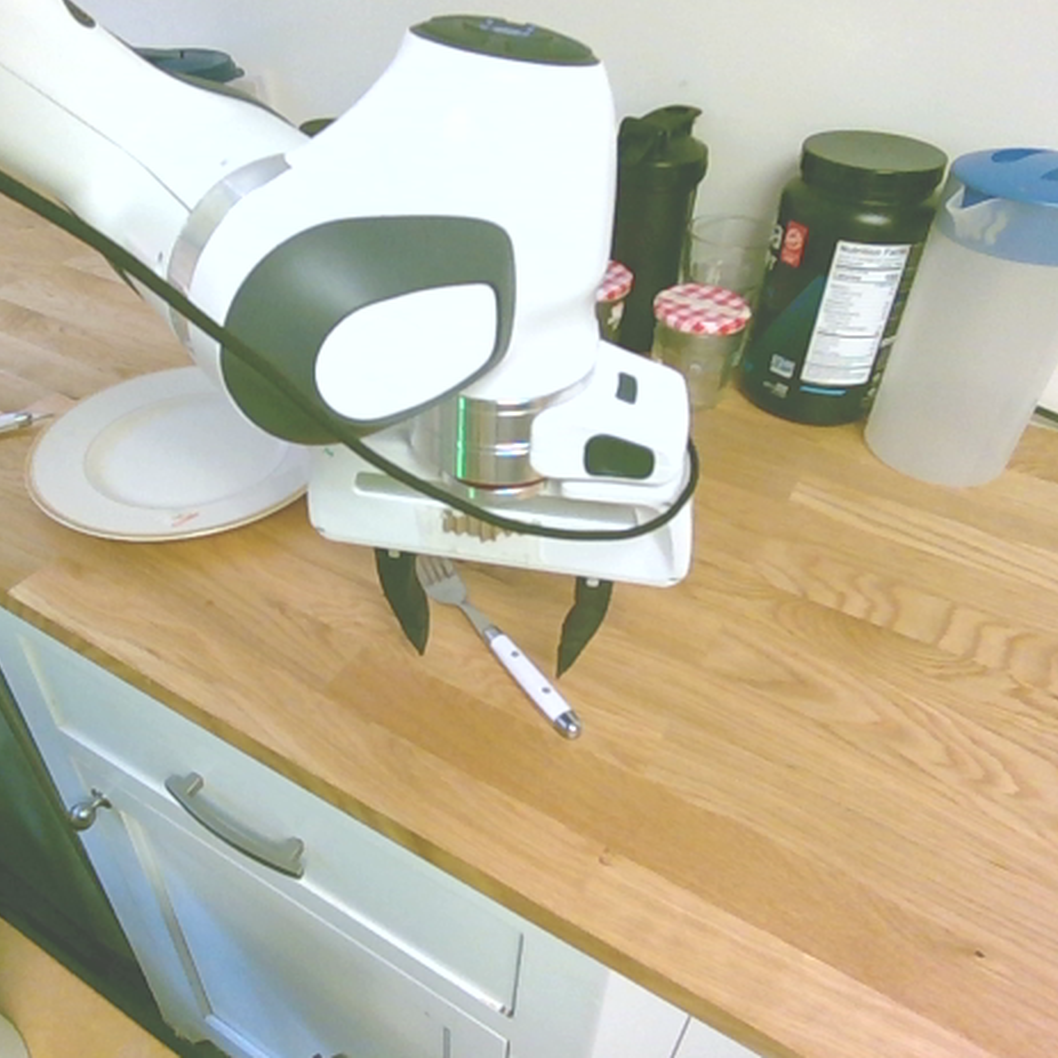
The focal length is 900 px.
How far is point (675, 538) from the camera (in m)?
0.424
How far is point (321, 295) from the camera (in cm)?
27.8
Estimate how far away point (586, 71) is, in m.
0.306
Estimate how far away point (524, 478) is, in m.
0.400
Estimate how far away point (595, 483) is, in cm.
40.7
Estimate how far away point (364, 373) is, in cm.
29.9
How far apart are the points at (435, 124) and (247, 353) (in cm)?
9.7
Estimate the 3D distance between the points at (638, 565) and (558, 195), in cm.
19.7
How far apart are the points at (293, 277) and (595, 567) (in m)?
0.238
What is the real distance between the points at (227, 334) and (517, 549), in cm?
21.6
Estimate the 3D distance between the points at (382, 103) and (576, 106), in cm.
6.6
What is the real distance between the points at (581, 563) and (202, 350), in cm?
22.5
